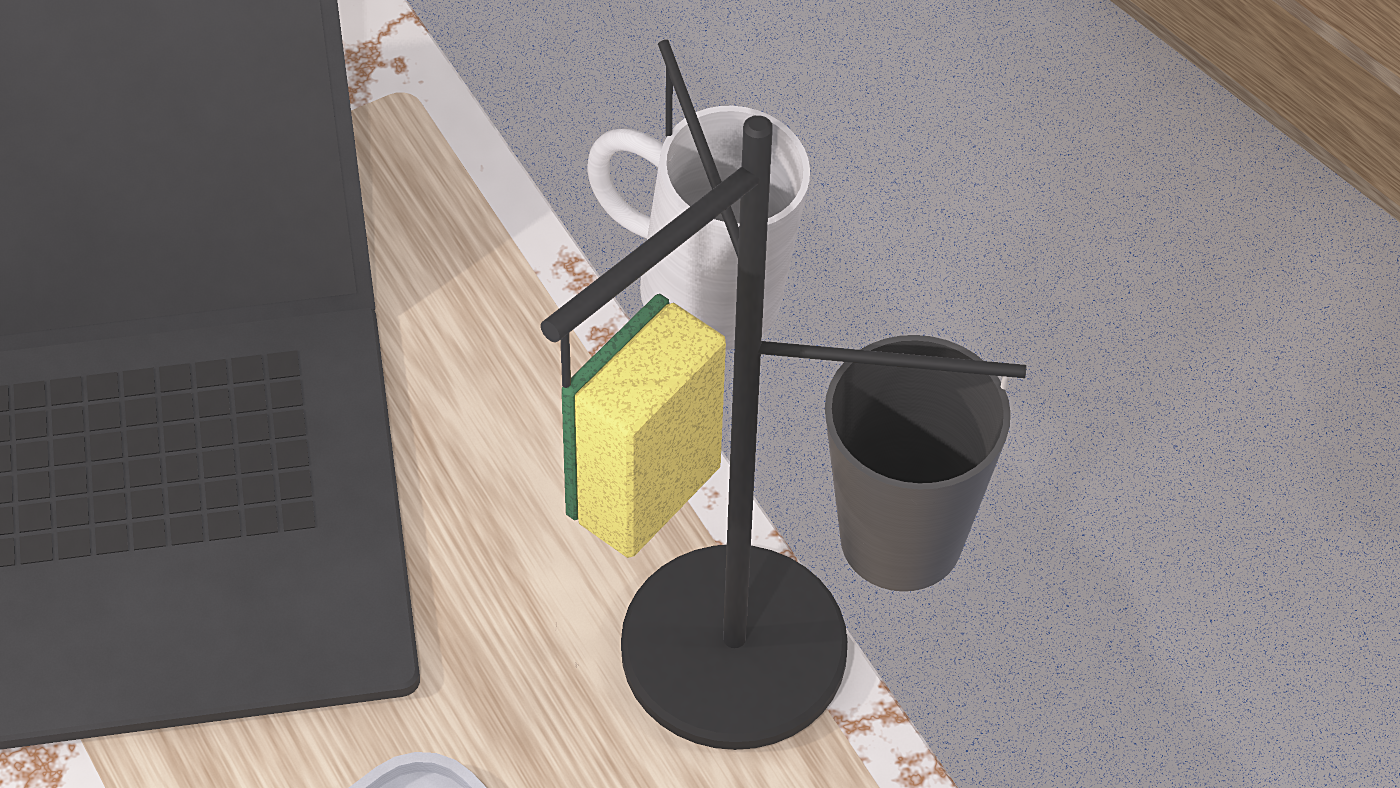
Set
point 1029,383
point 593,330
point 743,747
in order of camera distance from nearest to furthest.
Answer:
1. point 743,747
2. point 593,330
3. point 1029,383

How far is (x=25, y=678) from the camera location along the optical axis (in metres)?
1.521

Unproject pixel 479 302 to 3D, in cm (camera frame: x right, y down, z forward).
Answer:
(-11.9, -5.0, 166.8)

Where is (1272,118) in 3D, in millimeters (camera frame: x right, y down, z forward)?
(491, -236, 2641)

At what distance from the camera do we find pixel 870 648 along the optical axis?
2.351m

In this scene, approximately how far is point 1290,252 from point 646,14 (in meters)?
0.597

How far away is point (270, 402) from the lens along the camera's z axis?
161.6 centimetres

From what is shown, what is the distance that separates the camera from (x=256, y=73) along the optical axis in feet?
5.198

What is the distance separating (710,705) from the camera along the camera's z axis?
151.6 centimetres

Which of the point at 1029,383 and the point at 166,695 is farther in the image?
the point at 1029,383

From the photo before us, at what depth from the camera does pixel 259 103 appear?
62.66 inches

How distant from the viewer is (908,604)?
2374 millimetres

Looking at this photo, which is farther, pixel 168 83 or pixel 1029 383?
pixel 1029 383

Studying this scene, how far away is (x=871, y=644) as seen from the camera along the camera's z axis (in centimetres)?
235.3

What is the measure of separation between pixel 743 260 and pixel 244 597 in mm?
405

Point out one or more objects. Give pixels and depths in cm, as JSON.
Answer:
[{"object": "cup", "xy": [911, 447], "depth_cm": 138.6}]

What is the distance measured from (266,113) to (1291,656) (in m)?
1.073

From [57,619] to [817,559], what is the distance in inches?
37.37
